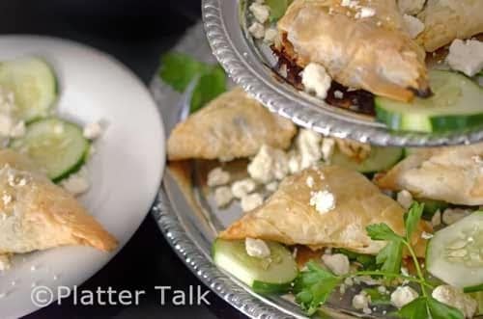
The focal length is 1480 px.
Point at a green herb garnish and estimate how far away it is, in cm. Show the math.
Location: (190, 72)
Opposite edges: (161, 61), (221, 93)
Size in the image = sqrt((221 - 161)**2 + (93 - 61)**2) = 68 px
Actual size ~ 4.0 cm
Distance = focal length * actual size / size in the image = 1480 * 4.0 / 68 = 87.1 cm
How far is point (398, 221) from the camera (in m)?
0.74
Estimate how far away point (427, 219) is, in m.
0.77
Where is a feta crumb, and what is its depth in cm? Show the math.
Location: (308, 147)
Opposite edges: (308, 129), (309, 166)
Size in the image = sqrt((309 - 308)**2 + (166 - 129)**2) = 37 px
Actual size ~ 2.0 cm
Distance = focal length * actual size / size in the image = 1480 * 2.0 / 37 = 80.0 cm
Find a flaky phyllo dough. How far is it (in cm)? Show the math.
Location: (330, 224)
Opposite edges: (220, 235), (423, 222)
Size in the image = sqrt((423 - 220)**2 + (235 - 222)**2) = 203 px
Actual size ~ 10.3 cm
Distance = focal length * actual size / size in the image = 1480 * 10.3 / 203 = 75.1 cm
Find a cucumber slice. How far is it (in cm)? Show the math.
Location: (255, 267)
Opposite edges: (213, 252), (295, 278)
Size in the image = sqrt((295 - 213)**2 + (278 - 252)**2) = 86 px
Actual size ~ 4.3 cm
Distance = focal length * actual size / size in the image = 1480 * 4.3 / 86 = 74.0 cm
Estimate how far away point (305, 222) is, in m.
0.75
